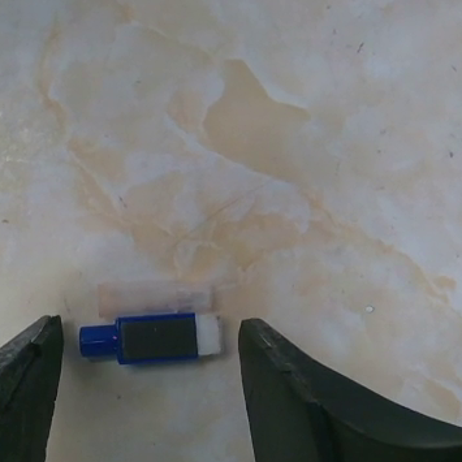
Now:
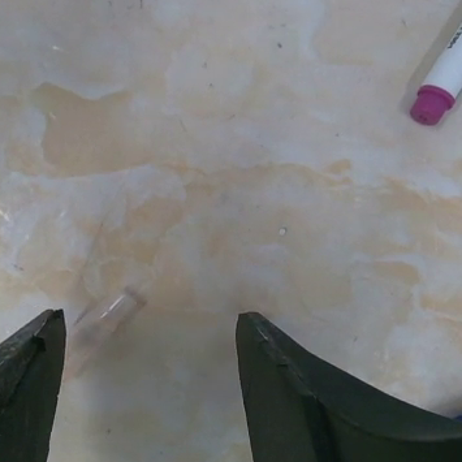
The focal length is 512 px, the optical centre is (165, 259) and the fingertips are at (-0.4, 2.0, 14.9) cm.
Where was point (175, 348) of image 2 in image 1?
[222, 358]
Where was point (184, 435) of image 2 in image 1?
[186, 438]
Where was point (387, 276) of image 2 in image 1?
[434, 398]
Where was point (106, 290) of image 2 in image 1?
[191, 270]
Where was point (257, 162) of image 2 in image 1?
[381, 237]
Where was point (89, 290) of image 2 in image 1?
[175, 261]
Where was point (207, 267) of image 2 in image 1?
[291, 302]
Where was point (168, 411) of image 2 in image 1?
[184, 410]
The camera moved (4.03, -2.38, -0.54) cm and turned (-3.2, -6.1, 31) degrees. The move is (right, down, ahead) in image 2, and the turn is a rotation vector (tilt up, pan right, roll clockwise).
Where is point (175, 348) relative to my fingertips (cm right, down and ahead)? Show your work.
Match in image 1: (222, 358)
Lens distortion: small
Without the rotation = (222, 358) rotated by (3.2, 6.1, -31) degrees = (311, 273)
Parallax in x = 311 - 175 = 136 px
Pixels from centre = 311 - 165 = 146 px
Depth = (focal length * move right - pixels from centre * move ahead) / parallax = (512 * 4.03 - 146 * (-0.54)) / 136 = (2063.36 - (-78.84)) / 136 = 2142.2 / 136 = 15.8 cm
Right of the camera = (x - centre x) * depth / focal length = (175 - 165) * 15.8 / 512 = 0.3 cm
Down from the camera = (y - centre y) * depth / focal length = (348 - 259) * 15.8 / 512 = 2.7 cm
Offset = (right, down, depth) - fingertips = (0.3, 2.7, 15.8) - (-0.4, 2.0, 14.9) = (0.7, 0.7, 0.9) cm
Is that point where the fingertips would close? maybe
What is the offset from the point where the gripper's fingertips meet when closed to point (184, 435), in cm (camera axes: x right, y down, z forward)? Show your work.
Match in image 1: (186, 438)
Lens distortion: small
Without the rotation = (186, 438) rotated by (3.2, 6.1, -31) degrees = (320, 360)
Parallax in x = 320 - 184 = 136 px
Pixels from centre = 320 - 165 = 155 px
Depth = (focal length * move right - pixels from centre * move ahead) / parallax = (512 * 4.03 - 155 * (-0.54)) / 136 = (2063.36 - (-83.7)) / 136 = 2147.06 / 136 = 15.8 cm
Right of the camera = (x - centre x) * depth / focal length = (184 - 165) * 15.8 / 512 = 0.6 cm
Down from the camera = (y - centre y) * depth / focal length = (435 - 259) * 15.8 / 512 = 5.4 cm
Offset = (right, down, depth) - fingertips = (0.6, 5.4, 15.8) - (-0.4, 2.0, 14.9) = (1.0, 3.4, 0.9) cm
Is that point where the fingertips would close? no
